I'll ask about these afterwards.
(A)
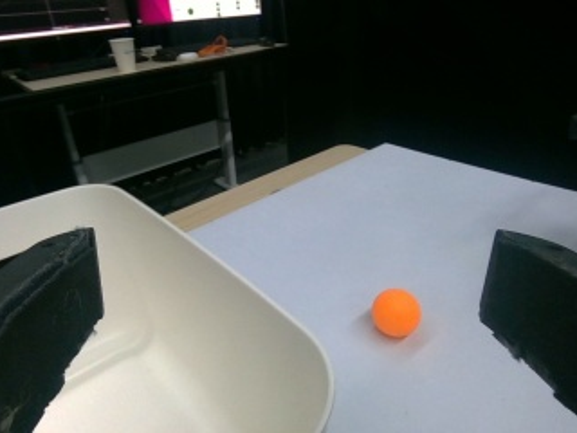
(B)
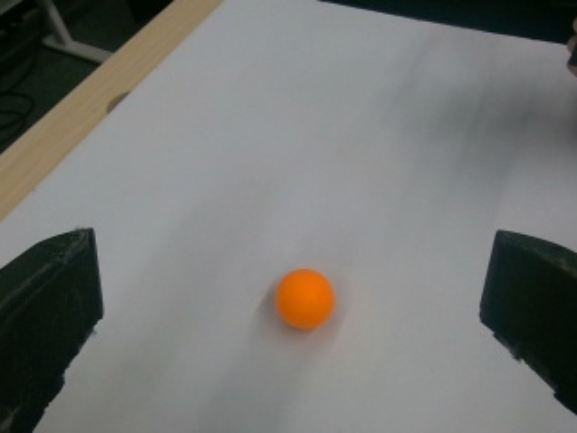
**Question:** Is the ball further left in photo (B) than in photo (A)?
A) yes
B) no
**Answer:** A)

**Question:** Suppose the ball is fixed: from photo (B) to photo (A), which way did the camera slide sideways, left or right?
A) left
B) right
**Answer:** A)

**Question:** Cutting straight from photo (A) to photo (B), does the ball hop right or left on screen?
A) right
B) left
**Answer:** B)

